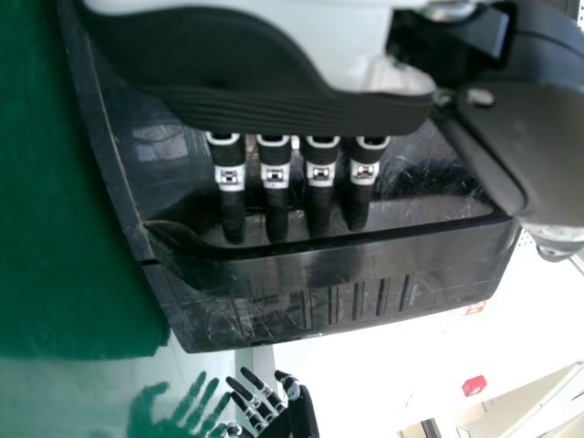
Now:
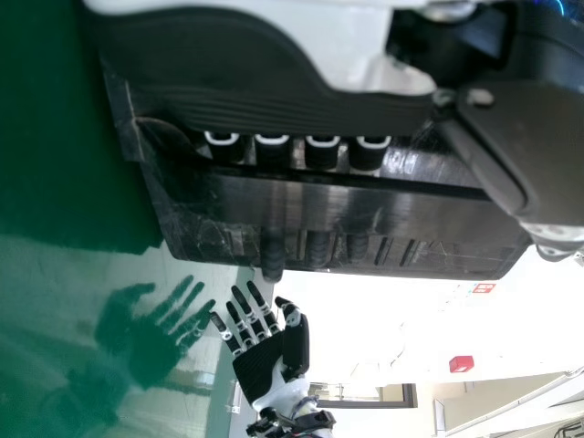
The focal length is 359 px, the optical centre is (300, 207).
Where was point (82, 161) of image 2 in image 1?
[94, 279]
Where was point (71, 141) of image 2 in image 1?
[82, 264]
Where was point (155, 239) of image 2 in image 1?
[163, 337]
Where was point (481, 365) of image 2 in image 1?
[494, 381]
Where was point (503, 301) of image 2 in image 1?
[497, 315]
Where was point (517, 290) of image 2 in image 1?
[507, 301]
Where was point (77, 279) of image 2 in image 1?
[110, 391]
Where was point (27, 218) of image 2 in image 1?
[60, 343]
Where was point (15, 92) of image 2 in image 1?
[30, 227]
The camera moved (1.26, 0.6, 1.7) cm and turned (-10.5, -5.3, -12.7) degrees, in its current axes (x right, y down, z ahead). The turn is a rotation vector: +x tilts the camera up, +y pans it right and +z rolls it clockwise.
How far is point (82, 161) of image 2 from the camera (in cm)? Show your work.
Match in image 1: (94, 279)
Lens distortion: too large to triangulate
Depth ≈ 13.7 cm
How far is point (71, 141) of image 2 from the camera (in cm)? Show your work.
Match in image 1: (82, 264)
Lens distortion: too large to triangulate
Depth ≈ 12.7 cm
